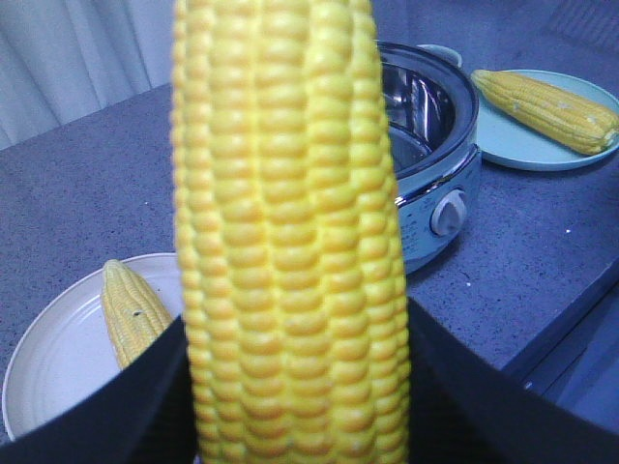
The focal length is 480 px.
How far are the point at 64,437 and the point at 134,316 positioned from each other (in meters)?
0.324

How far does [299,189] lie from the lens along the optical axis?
0.276ft

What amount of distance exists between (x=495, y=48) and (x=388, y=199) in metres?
0.736

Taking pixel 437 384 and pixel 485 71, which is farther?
pixel 485 71

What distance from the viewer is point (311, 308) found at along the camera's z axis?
3.34 inches

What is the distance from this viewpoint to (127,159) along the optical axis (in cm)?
62.4

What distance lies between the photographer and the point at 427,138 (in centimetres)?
47.9

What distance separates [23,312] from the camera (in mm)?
458

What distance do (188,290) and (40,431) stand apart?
0.107 ft

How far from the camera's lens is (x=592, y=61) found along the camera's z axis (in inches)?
26.23

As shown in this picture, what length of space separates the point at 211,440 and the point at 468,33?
32.06 inches

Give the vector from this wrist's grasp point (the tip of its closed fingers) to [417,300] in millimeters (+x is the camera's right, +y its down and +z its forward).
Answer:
(106, 43, 299)

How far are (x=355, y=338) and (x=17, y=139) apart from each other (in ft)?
2.371

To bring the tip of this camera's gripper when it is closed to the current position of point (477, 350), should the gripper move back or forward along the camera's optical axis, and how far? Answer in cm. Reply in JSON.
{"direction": "forward", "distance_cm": 25.9}

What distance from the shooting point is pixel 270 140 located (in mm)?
84

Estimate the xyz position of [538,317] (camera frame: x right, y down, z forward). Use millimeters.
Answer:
(199, 83, 394)

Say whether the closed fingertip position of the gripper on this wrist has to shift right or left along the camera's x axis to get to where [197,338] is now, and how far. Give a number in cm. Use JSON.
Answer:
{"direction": "left", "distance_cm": 1.9}

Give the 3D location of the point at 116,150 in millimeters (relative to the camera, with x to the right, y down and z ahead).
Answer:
(-239, -89, 643)

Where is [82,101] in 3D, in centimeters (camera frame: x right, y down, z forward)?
(-31.3, -16.9, 70.9)

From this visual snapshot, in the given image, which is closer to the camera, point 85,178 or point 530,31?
point 85,178

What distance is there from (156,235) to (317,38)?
464 millimetres

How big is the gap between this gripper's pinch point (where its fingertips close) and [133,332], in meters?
0.278

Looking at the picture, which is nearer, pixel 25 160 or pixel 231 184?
pixel 231 184

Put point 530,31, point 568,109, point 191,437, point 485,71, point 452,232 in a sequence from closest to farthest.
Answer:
point 191,437 → point 452,232 → point 568,109 → point 485,71 → point 530,31

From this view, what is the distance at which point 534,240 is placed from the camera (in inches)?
17.85

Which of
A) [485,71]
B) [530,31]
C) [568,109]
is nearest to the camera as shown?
[568,109]

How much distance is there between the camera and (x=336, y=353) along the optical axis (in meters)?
0.086
